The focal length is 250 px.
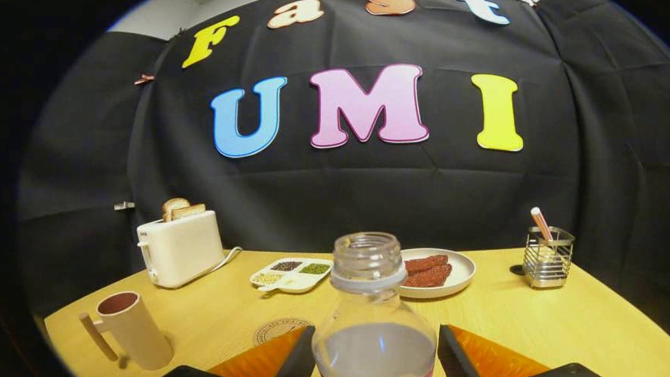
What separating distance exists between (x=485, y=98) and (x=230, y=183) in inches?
33.84

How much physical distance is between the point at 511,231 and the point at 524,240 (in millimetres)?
62

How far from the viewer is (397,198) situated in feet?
2.221

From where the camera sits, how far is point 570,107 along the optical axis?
525mm

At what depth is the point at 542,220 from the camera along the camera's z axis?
240mm

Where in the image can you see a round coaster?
(278, 330)

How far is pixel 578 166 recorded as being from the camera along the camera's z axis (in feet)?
1.716

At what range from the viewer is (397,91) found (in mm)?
676

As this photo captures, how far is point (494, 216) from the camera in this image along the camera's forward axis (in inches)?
23.89

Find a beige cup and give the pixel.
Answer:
[131,329]

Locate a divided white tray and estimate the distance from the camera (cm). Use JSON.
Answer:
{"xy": [291, 275], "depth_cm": 44.6}

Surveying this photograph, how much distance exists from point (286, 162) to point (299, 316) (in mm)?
553

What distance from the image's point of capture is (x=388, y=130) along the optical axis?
683mm

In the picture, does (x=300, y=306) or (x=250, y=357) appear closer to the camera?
(x=250, y=357)

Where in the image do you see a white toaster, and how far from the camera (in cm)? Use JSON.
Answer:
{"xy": [181, 247], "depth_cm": 47.3}

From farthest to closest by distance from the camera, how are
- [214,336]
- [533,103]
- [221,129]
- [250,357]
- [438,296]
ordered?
1. [221,129]
2. [533,103]
3. [438,296]
4. [214,336]
5. [250,357]

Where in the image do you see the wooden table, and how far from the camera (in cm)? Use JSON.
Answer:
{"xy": [575, 325], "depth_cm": 15.1}

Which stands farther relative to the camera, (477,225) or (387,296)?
(477,225)

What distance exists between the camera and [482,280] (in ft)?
1.142

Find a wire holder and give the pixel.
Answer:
(548, 257)

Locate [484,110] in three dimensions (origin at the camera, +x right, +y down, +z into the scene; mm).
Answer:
(416, -283, 612)

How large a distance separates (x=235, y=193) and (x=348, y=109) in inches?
18.54

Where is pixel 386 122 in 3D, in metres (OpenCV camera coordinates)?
(0.137, -0.220, 0.684)
